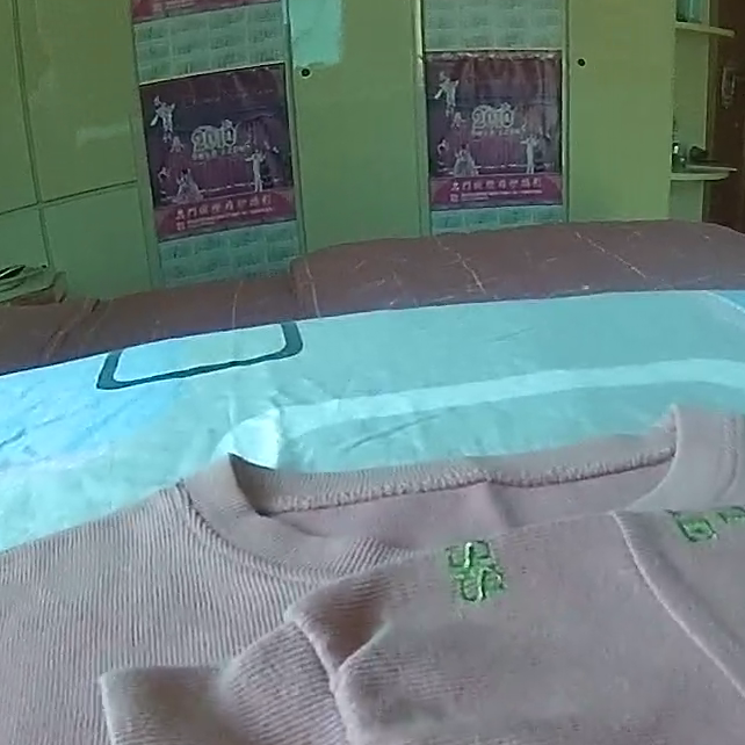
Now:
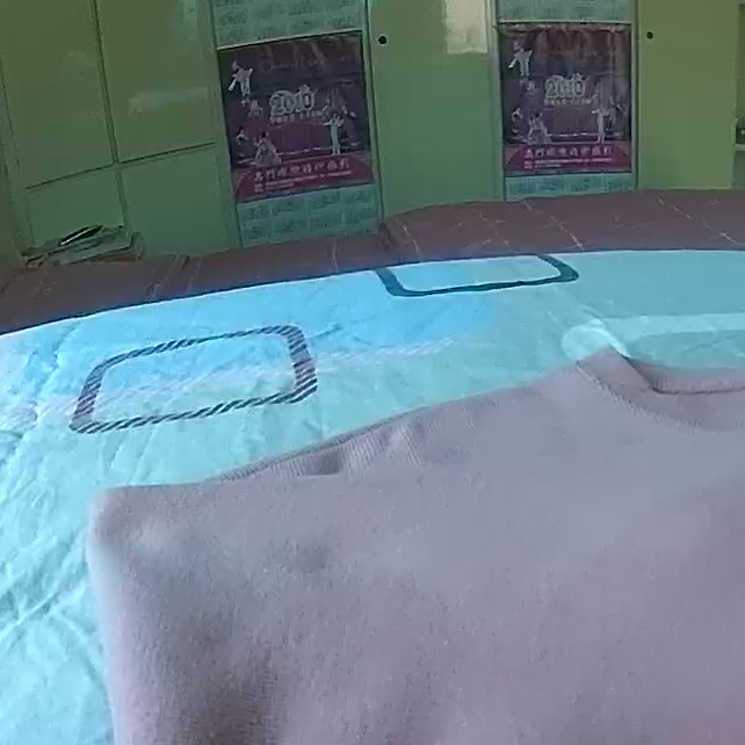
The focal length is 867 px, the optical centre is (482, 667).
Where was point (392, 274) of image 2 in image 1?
[119, 358]
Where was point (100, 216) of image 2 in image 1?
[23, 256]
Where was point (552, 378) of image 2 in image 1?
[147, 503]
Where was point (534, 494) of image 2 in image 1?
[19, 678]
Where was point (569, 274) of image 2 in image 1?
[292, 347]
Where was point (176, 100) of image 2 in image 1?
[99, 137]
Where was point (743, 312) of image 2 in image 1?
[462, 384]
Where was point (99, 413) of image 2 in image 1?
out of view
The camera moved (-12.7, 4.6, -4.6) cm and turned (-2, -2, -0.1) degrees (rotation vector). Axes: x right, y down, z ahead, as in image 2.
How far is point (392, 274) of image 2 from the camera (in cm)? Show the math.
In image 1: (119, 358)
Lens distortion: too large to triangulate
Depth ≈ 45.8 cm
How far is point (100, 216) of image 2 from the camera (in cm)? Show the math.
In image 1: (23, 256)
Lens distortion: too large to triangulate
Depth ≈ 194.1 cm
